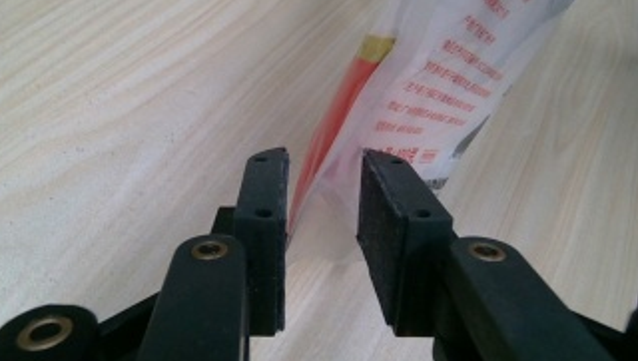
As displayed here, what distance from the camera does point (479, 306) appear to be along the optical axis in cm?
6.6

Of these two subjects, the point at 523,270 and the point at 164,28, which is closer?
the point at 523,270

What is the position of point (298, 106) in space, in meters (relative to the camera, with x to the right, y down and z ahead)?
(-0.011, -0.038, 0.222)

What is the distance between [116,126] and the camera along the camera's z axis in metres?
0.186

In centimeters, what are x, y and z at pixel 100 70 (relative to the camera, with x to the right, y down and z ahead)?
(-10.2, -5.1, 19.7)

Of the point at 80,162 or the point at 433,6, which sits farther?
the point at 80,162

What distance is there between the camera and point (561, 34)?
1.086 ft

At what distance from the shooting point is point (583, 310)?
213 millimetres

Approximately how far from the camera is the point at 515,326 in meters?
0.060

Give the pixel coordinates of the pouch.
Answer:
(461,58)

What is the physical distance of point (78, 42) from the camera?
201mm

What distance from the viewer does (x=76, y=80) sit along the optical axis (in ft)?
0.626

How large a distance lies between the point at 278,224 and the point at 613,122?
0.299 metres

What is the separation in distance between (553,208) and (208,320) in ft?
0.757

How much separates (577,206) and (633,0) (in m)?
0.263

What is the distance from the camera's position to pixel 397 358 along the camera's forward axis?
174 mm

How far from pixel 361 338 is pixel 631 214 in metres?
0.188
